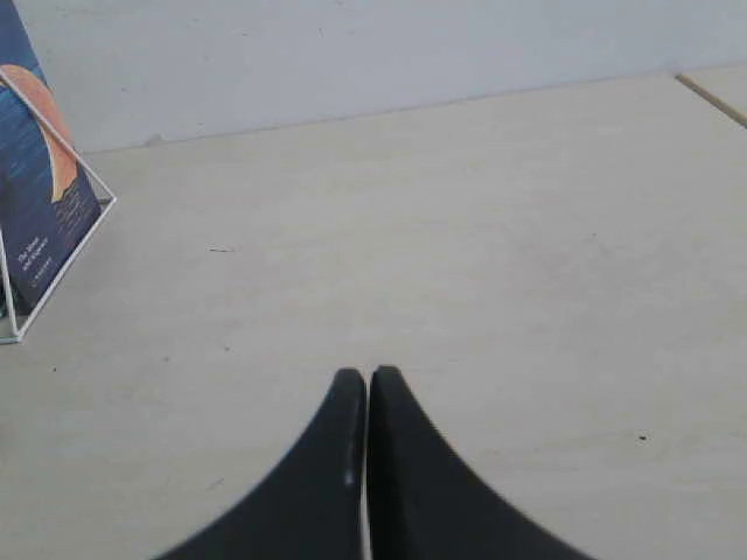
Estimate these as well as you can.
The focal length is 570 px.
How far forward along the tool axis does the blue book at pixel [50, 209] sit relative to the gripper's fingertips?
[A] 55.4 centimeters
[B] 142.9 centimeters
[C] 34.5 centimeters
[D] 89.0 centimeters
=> C
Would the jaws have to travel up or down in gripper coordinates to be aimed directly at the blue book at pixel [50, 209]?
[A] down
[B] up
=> A
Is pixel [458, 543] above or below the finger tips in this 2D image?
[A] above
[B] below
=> B
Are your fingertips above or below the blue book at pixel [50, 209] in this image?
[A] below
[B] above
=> A
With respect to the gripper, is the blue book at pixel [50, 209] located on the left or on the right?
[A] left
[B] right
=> A
